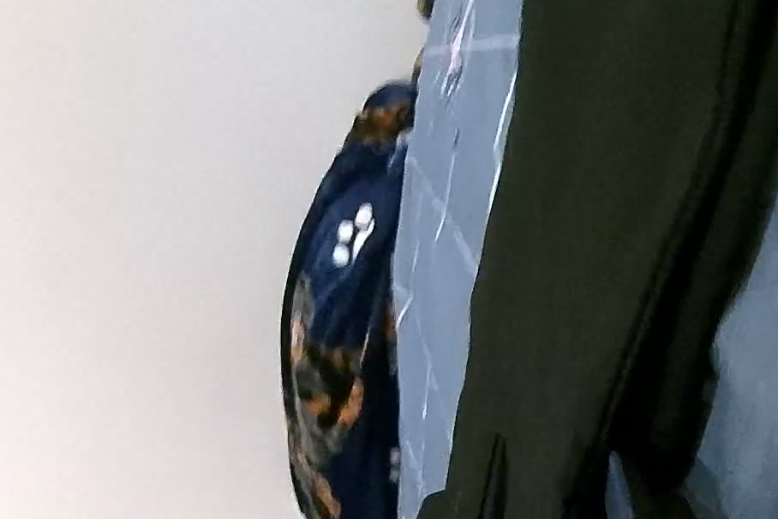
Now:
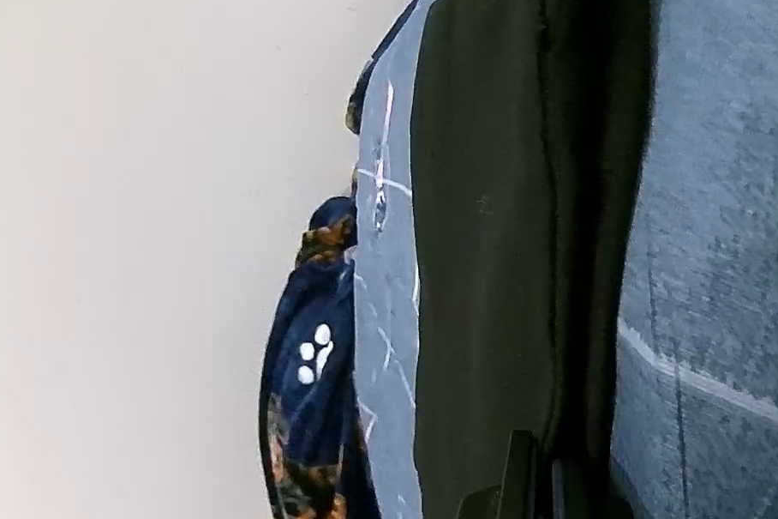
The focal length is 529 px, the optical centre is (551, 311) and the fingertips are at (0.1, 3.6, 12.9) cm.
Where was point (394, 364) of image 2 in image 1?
[449, 231]
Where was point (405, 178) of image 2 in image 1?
[507, 23]
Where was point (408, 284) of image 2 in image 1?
[487, 135]
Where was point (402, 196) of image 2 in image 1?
[490, 51]
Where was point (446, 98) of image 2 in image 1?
out of view
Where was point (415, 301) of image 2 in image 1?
[496, 151]
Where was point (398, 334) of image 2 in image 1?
[462, 198]
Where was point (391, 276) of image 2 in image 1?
[462, 137]
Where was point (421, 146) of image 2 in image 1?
out of view
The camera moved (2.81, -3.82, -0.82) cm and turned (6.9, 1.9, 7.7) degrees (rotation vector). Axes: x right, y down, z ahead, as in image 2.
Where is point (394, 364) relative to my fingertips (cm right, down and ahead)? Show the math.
Match in image 1: (449, 231)
Lens distortion: small
Without the rotation = (449, 231) rotated by (-6.9, -1.9, -7.7) degrees = (426, 310)
Parallax in y = 310 − 364 = -54 px
Pixels from centre = 310 − 311 = -1 px
Depth = (focal length × move down − pixels from centre × move ahead) ÷ parallax = (529 × (-3.82) − (-1) × (-0.82)) ÷ (-54) = (-2020.78 − 0.82) ÷ (-54) = -2021.6 ÷ (-54) = 37.4 cm
Right of the camera ≈ -11.5 cm
Down from the camera ≈ 3.9 cm
From the fingertips = (right, down, depth) − fingertips = (-11.5, 3.9, 37.4) − (0.1, 3.6, 12.9) = (-11.6, 0.3, 24.5) cm
If I closed now, would that point be between the fingertips? no
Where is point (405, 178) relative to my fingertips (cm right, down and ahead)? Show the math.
Match in image 1: (507, 23)
Lens distortion: too large to triangulate
Depth by eye ≈ 29.6 cm
Right of the camera ≈ -8.6 cm
Down from the camera ≈ -7.8 cm
From the fingertips = (right, down, depth) − fingertips = (-8.6, -7.8, 29.6) − (0.1, 3.6, 12.9) = (-8.7, -11.4, 16.7) cm
If I closed now, would that point be between the fingertips? no
